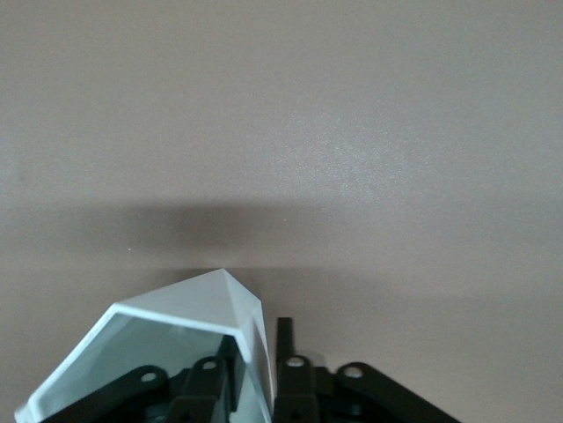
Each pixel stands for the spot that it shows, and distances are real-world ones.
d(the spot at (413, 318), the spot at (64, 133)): 24 centimeters
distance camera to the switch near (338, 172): not found
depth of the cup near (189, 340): 19 centimeters
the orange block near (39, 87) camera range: not in view
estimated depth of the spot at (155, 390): 10 centimeters
